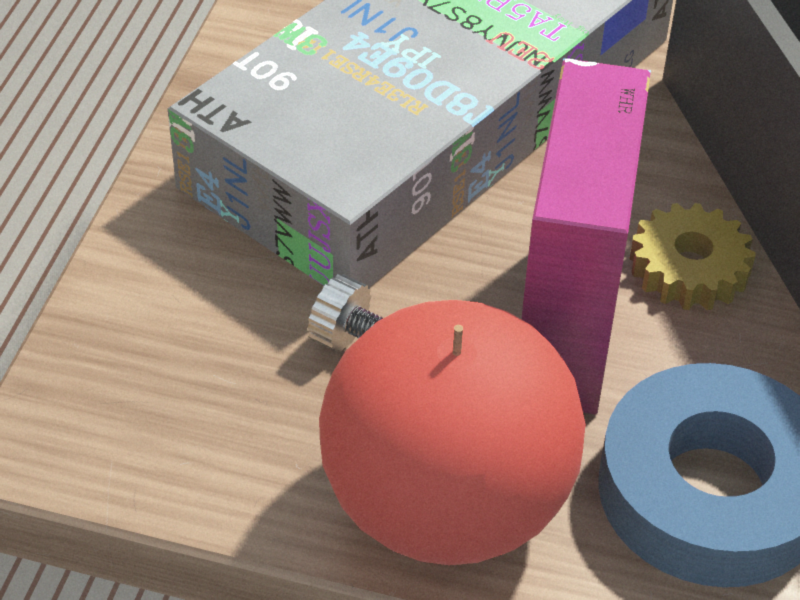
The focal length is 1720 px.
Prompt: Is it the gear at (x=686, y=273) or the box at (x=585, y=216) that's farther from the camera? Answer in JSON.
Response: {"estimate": "gear"}

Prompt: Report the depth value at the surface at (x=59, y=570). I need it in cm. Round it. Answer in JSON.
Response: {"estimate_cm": 149}

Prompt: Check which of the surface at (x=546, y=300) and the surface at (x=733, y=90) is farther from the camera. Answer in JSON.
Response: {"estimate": "surface at (x=733, y=90)"}

